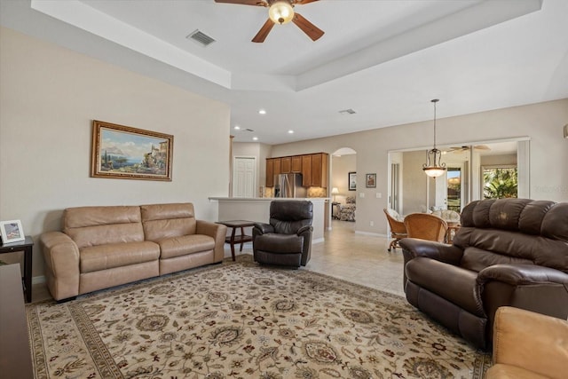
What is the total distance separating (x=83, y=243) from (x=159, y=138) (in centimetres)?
188

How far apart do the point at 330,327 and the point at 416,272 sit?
2.94ft

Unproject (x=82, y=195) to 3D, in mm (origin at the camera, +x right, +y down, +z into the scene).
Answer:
(-2643, 81, 3359)

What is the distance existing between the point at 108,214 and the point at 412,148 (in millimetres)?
6240

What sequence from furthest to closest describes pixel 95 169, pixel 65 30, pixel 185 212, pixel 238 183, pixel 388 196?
pixel 238 183
pixel 388 196
pixel 185 212
pixel 95 169
pixel 65 30

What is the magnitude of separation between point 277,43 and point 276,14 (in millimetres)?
1226

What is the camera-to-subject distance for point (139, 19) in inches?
117

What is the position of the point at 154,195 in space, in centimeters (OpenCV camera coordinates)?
(-207, 10, 411)

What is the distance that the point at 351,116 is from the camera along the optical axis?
19.0ft

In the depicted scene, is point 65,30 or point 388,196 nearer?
point 65,30

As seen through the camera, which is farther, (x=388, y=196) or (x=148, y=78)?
(x=388, y=196)

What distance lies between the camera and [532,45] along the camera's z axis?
2951 mm

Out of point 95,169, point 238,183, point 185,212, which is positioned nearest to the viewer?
point 95,169

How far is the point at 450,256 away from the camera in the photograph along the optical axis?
2.56 meters

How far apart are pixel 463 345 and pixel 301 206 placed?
265 centimetres

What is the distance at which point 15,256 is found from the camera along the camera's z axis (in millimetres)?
2881

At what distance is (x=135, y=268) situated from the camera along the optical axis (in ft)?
9.75

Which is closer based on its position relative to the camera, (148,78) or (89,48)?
(89,48)

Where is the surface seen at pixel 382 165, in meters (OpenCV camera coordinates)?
(2.57, -0.63, 6.74)

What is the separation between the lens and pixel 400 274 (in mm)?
3592

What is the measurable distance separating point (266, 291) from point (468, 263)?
80.2 inches

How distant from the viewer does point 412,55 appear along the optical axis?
3141 mm

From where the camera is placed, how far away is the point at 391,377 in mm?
1571
